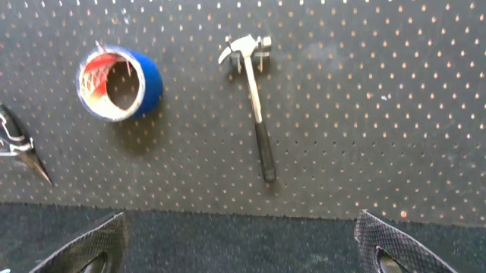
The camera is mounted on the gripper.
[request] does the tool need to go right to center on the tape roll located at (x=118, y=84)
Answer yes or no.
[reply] No
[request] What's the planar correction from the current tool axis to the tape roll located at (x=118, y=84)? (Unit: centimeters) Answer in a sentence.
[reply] It's 17.9 cm to the left and 2.4 cm down in the gripper's frame.
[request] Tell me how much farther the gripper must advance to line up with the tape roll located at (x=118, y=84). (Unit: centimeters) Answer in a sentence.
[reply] It's 26.8 cm.
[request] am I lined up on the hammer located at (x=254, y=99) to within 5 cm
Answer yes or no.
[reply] Yes
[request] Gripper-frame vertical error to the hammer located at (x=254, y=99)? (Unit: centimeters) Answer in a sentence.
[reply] In the end effector's frame, the vertical correction needed to align with the hammer located at (x=254, y=99) is 3.5 cm down.
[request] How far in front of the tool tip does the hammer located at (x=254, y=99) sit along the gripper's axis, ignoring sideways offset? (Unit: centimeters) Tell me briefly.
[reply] 23.7 cm in the pointing direction.
